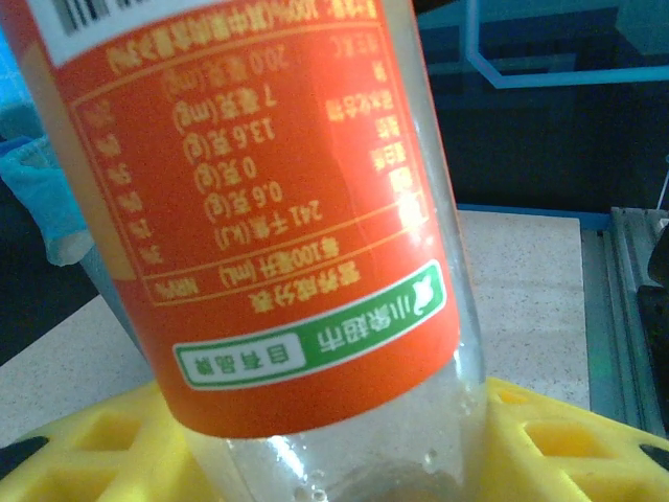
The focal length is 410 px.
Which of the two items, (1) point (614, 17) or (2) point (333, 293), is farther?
(1) point (614, 17)

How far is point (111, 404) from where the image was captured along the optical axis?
7.3 centimetres

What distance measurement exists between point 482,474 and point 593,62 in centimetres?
68.5

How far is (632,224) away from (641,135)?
131 millimetres

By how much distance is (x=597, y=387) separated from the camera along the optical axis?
1.307ft

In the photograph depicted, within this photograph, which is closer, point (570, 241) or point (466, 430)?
point (466, 430)

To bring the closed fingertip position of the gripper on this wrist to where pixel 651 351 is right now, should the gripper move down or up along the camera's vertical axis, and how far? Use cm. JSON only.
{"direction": "down", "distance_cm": 7.0}

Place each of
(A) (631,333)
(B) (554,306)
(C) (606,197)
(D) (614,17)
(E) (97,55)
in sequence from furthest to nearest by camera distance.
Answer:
(C) (606,197) > (D) (614,17) > (B) (554,306) > (A) (631,333) > (E) (97,55)

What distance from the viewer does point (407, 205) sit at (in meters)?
0.057

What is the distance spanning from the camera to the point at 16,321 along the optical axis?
565mm

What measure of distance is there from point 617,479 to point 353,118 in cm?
5.9

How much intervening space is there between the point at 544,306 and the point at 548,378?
112 millimetres

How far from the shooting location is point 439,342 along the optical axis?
61mm

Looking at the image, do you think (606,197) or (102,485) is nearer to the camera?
(102,485)

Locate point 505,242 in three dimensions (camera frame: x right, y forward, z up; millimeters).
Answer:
(264, 626, 13)

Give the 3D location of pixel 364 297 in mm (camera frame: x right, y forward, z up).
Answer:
(4, 54, -6)

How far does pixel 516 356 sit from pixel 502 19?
479mm

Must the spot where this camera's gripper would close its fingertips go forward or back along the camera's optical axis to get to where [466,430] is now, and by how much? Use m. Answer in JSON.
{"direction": "back", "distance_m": 0.027}

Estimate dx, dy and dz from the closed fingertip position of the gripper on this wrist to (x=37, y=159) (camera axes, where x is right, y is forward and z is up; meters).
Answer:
(-0.262, 0.259, 0.114)

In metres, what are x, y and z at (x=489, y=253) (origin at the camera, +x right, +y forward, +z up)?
(0.233, 0.609, -0.005)

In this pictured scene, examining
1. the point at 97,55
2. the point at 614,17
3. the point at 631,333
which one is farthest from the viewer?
the point at 614,17

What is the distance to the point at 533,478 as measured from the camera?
0.176ft

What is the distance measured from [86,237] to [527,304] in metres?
0.477

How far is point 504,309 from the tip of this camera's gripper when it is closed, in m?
0.464

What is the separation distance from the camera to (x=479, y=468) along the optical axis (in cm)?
6.3

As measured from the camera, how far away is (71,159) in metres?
0.056

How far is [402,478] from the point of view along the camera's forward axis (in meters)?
0.060
